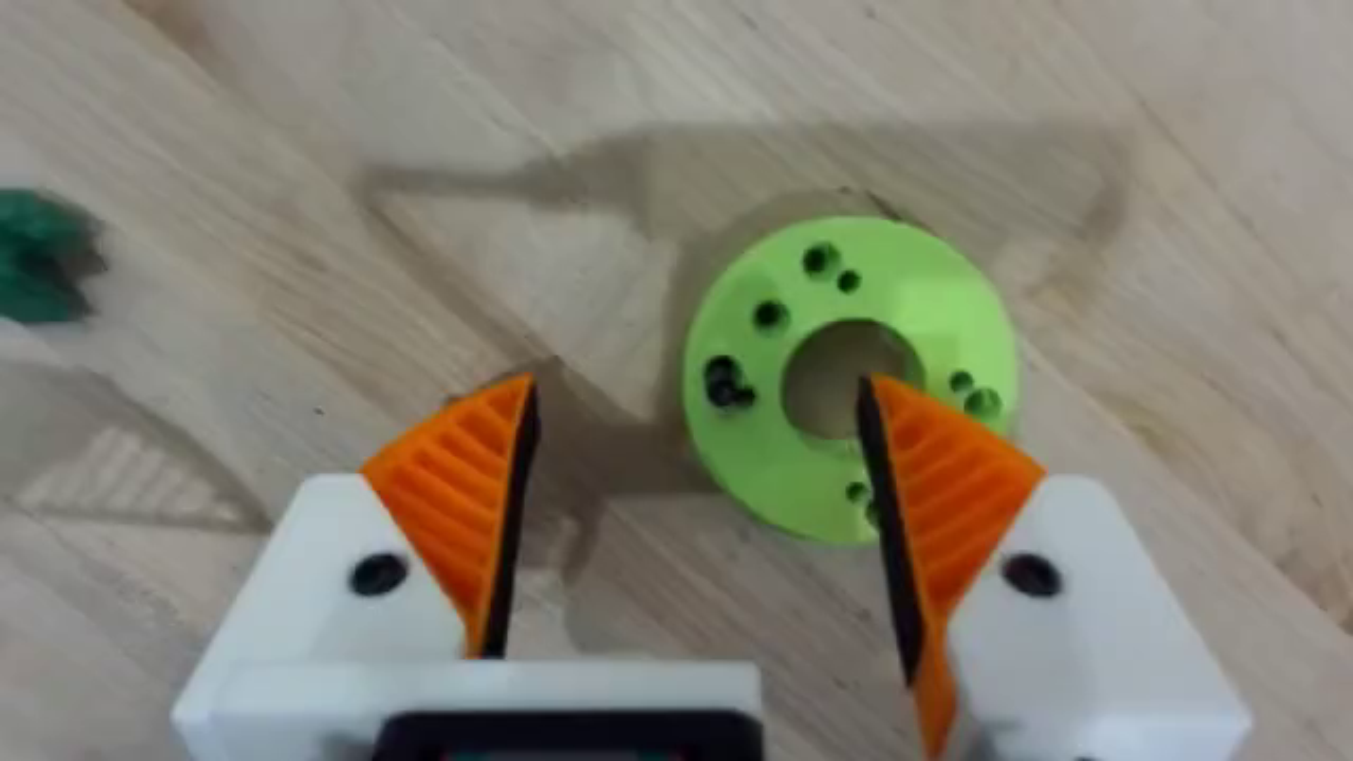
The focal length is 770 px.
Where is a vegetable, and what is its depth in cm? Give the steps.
Position in the image: (32, 252)
Opposite edges: (47, 195), (47, 320)
Apparent size = 320 - 195 = 125 px
True size ≈ 3.3 cm
Distance = focal length * true size / apparent size = 770 * 3.3 / 125 = 20.3 cm
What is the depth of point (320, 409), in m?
0.22
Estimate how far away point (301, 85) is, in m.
0.21
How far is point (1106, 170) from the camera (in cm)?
21.5
